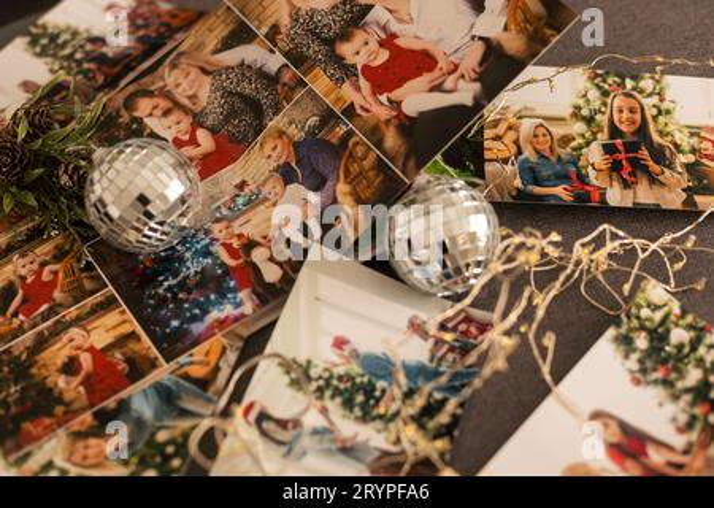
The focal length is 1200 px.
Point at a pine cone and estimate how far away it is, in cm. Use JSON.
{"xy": [35, 121], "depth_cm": 51.5}
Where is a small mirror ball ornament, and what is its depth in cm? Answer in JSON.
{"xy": [441, 235], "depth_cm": 48.2}
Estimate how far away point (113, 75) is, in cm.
55.7
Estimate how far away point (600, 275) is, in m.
0.519
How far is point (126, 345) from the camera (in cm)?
50.2
